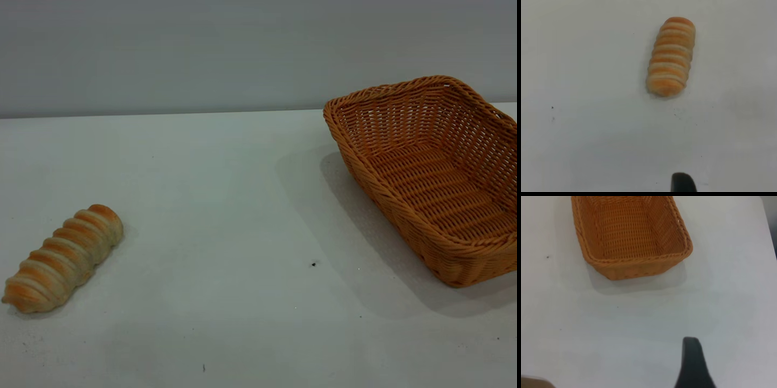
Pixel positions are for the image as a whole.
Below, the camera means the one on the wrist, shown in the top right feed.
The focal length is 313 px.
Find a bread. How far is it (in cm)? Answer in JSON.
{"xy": [671, 56], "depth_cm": 48.0}
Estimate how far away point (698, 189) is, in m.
0.427
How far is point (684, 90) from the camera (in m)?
0.499
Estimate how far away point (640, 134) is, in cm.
46.8
